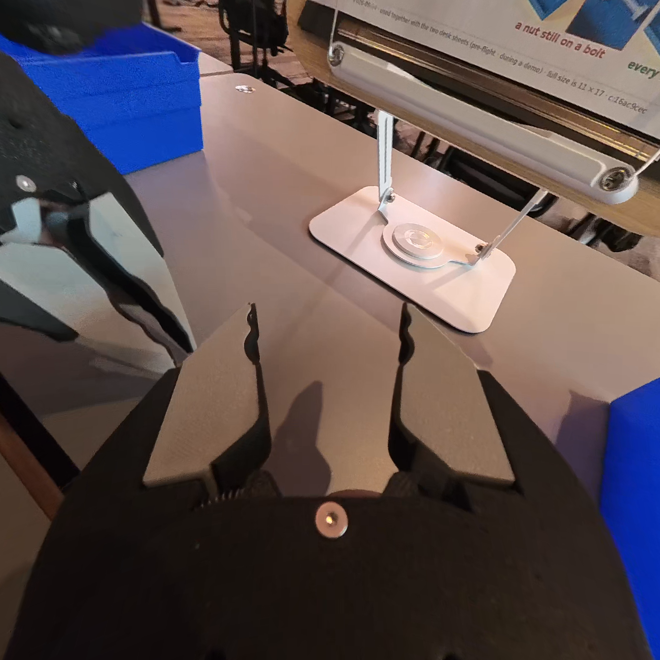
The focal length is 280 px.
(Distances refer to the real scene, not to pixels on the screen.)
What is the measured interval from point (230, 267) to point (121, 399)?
0.143 metres

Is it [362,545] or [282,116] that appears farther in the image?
[282,116]

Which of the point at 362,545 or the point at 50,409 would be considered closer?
the point at 362,545

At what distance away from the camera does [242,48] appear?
10.137 feet

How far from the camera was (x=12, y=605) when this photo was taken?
0.127 metres

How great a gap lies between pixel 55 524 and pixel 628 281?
572 millimetres

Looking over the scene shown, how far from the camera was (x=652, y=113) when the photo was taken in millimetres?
143

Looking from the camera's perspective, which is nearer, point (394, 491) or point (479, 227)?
point (394, 491)

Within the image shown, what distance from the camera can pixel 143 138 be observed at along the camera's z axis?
31.1 cm

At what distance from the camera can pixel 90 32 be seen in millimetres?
68

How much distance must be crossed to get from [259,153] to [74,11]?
1.295 ft

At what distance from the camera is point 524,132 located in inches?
6.19

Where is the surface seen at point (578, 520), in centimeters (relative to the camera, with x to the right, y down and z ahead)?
(4.8, 3.7, 5.4)

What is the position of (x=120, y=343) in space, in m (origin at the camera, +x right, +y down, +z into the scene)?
(-0.107, 0.007, 0.141)

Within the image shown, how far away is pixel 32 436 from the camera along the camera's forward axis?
16.5cm

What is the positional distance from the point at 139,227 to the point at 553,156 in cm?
23.5

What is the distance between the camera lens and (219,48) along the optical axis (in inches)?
120.39

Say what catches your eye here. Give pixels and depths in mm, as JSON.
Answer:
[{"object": "blue bin", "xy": [118, 107], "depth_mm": 274}, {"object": "printed sheet", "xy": [500, 53], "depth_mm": 164}]
